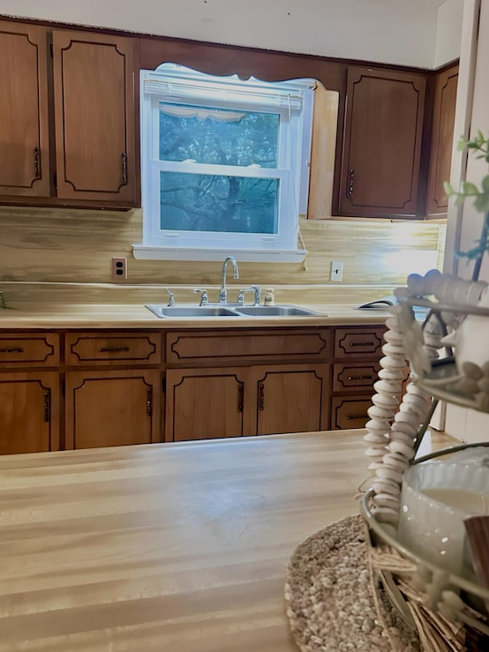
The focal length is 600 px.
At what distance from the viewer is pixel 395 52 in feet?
11.0

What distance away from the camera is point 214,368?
281cm

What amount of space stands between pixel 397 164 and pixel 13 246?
2.07 m

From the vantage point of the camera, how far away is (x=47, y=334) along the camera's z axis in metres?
2.58

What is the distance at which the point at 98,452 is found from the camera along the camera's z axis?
104cm

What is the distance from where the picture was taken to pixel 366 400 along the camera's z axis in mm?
3075

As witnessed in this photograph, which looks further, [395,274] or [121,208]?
[395,274]

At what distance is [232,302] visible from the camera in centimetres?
341

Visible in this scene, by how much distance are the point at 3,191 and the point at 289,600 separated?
2584mm

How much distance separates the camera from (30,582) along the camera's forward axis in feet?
2.14

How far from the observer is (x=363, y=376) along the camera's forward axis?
305 centimetres

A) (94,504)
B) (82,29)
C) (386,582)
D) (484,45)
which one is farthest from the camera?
(82,29)

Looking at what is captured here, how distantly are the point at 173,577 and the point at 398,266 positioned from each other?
10.9 ft

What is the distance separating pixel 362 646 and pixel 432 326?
0.30 m

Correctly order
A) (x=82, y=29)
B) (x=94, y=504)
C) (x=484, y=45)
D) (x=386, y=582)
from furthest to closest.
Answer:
(x=82, y=29) → (x=484, y=45) → (x=94, y=504) → (x=386, y=582)

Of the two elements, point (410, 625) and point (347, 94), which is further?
point (347, 94)

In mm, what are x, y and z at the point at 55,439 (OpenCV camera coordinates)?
(-829, 500, 2656)

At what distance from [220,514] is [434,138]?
3.01 metres

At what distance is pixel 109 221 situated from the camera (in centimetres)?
322

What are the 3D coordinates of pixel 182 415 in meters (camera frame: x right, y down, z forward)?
(-0.29, 0.41, 2.79)

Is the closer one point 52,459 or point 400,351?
point 400,351

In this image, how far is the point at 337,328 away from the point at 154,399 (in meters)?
0.96

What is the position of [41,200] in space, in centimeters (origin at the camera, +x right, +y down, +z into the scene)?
(-94, -58, 282)
